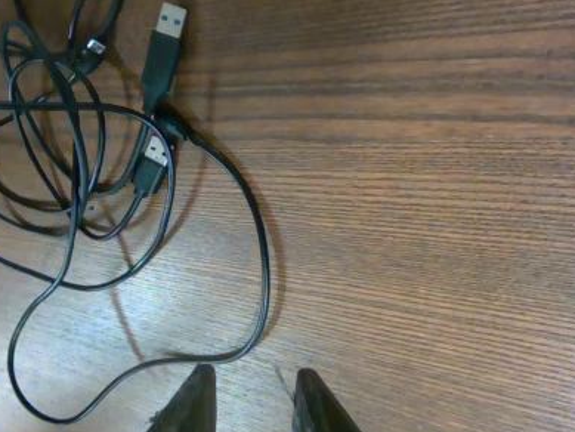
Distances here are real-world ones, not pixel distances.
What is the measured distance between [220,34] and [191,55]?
19 millimetres

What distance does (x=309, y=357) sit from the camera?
226 millimetres

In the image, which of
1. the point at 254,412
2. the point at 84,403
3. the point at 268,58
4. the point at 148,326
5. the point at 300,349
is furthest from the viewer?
the point at 84,403

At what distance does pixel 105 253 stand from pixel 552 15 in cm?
24.9

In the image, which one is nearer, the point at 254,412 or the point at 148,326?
the point at 254,412

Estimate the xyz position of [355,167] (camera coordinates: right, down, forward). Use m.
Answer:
(0.027, -0.019, 0.195)

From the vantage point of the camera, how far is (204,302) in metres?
0.25

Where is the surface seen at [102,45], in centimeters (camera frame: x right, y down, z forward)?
(-9.8, -9.0, 24.7)

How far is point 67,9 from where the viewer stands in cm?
25.9

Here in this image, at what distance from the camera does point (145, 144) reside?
243 millimetres

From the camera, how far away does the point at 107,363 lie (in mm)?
308

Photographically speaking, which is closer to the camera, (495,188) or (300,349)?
(495,188)

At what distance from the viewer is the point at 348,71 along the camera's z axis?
0.19 m

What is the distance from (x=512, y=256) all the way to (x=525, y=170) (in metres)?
0.03

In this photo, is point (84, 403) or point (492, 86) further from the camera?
point (84, 403)

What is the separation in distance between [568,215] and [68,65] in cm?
25.2

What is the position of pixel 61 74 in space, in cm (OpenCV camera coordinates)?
(-12.7, -7.9, 26.1)

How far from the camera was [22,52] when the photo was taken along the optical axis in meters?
0.28

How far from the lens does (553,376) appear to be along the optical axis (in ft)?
0.57

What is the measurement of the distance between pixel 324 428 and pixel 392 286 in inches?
5.34

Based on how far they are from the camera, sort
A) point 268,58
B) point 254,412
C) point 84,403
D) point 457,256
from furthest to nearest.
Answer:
point 84,403 → point 254,412 → point 268,58 → point 457,256

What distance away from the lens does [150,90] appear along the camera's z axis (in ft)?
0.76

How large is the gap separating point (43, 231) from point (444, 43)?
271 millimetres
